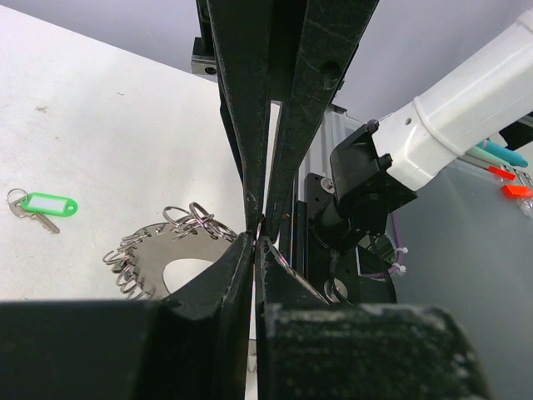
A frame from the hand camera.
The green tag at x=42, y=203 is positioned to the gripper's left.
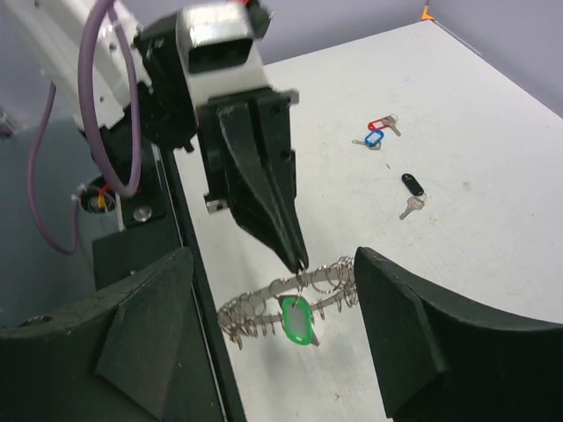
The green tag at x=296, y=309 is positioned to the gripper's right.
